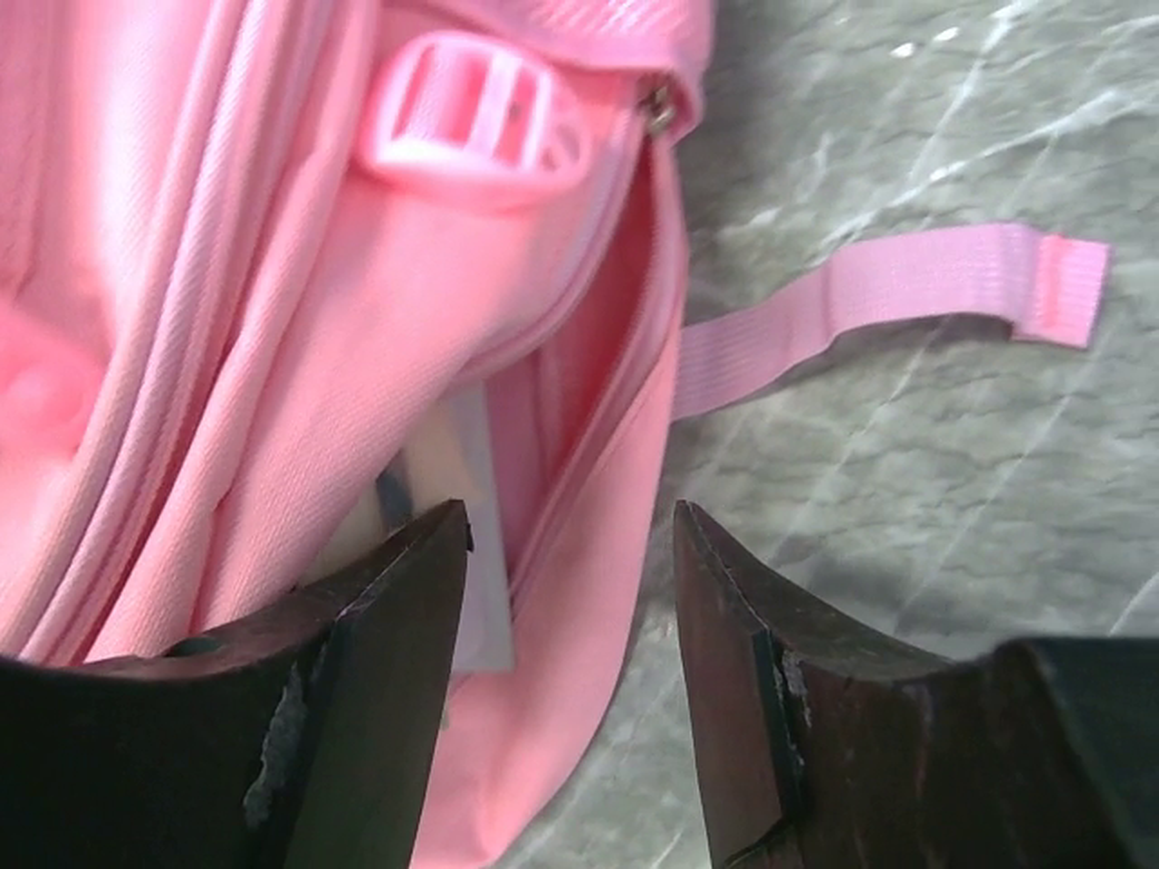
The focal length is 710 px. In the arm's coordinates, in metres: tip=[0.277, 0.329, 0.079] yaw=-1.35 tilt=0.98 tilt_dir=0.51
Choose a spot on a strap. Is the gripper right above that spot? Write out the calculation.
Strap: pixel (871, 299)
Where the gripper would land: (632, 508)
Gap right in the image ≈ 0.058 m
Gap up in the image ≈ 0.054 m
Image right, in the arm's axes = (cos(yaw), sin(yaw)) = (cos(-1.35), sin(-1.35)) = (0.219, -0.976)
Image up, in the arm's axes = (-sin(yaw), cos(yaw)) = (0.976, 0.219)
Move = gap right × image right + gap up × image up = 0.058 × (0.219, -0.976) + 0.054 × (0.976, 0.219) = (0.065, -0.045) m
Goal = tip + move = (0.277, 0.329) + (0.065, -0.045) = (0.342, 0.284) m
Distance to move = √(0.065² + (-0.045)²) = 0.079 m
Lined up (within 0.02 m)? 0.079 ≥ 0.02, so no
